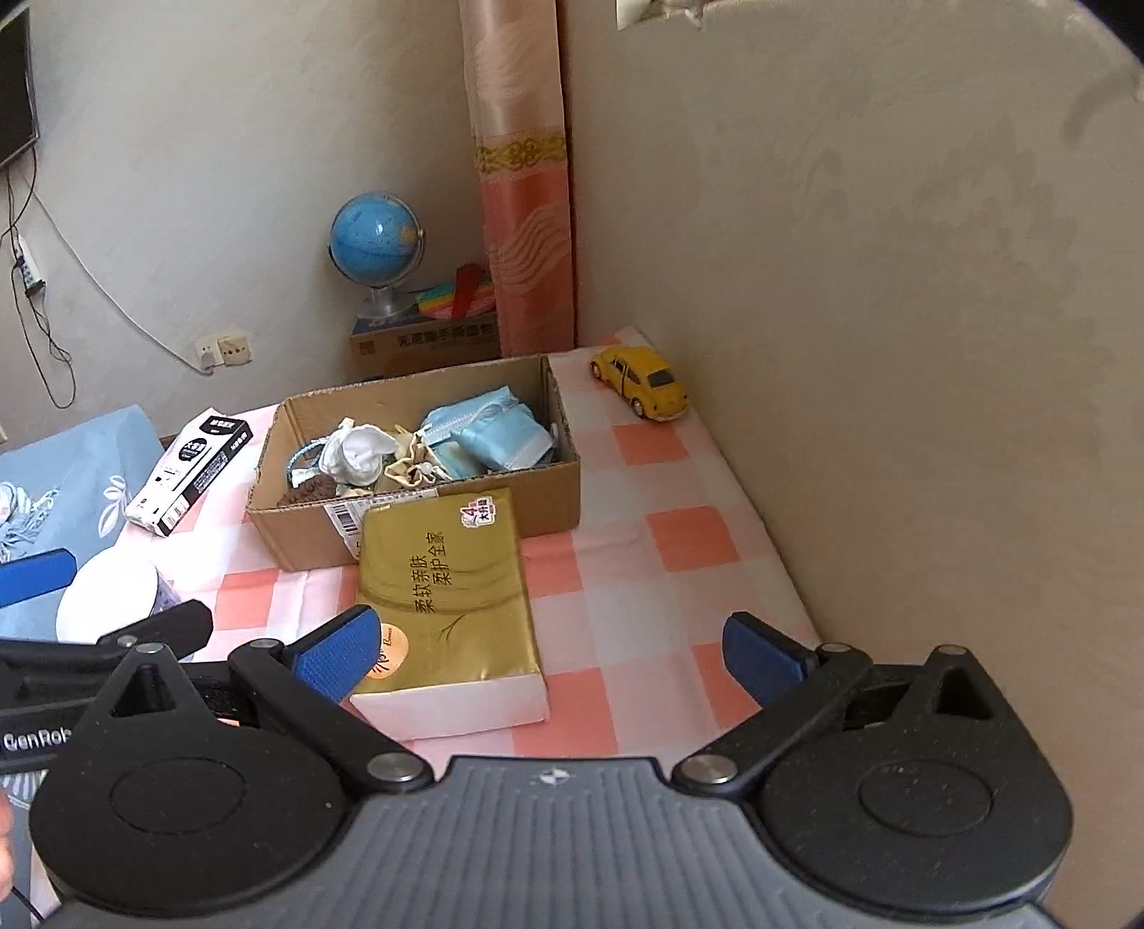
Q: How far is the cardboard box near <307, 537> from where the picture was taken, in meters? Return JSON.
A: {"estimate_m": 0.332}
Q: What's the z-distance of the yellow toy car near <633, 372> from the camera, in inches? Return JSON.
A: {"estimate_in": 18.2}
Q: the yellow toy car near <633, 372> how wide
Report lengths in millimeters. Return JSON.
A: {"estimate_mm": 51}
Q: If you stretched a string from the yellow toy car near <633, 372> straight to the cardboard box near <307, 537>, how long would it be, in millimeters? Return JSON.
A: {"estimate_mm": 303}
